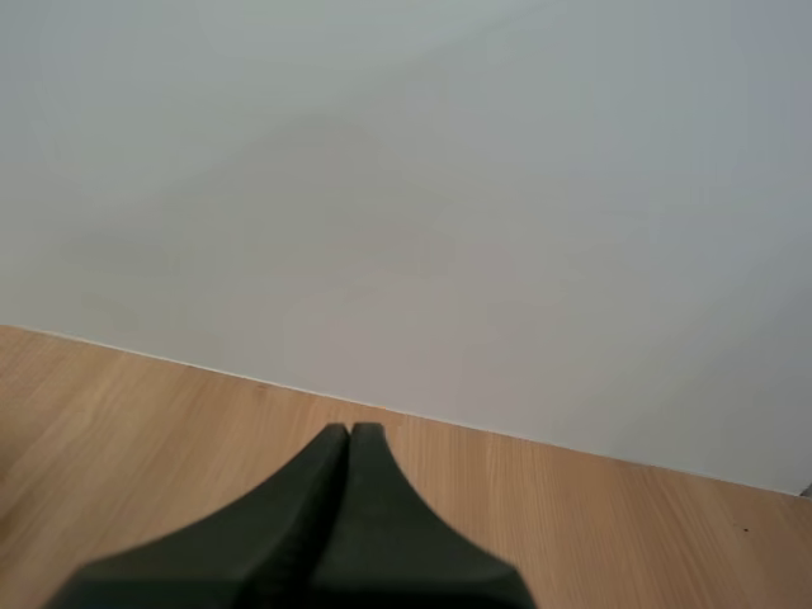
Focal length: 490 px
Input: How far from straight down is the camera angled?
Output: 56°
